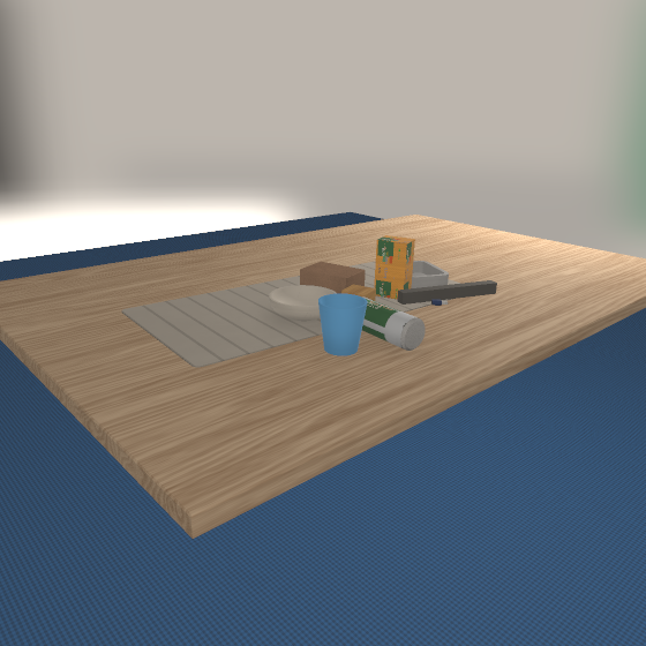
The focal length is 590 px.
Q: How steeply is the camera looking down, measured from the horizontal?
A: About 21 degrees
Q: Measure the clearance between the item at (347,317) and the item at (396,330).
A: About 0.03 m
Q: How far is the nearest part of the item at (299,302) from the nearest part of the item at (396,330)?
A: About 0.03 m
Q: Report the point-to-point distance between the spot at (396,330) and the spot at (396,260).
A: About 0.26 m
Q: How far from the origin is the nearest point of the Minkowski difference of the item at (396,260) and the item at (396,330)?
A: About 0.14 m
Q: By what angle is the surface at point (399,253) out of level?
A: About 89 degrees
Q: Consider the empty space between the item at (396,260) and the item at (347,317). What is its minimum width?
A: About 0.23 m
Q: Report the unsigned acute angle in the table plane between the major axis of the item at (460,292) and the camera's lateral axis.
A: About 22 degrees
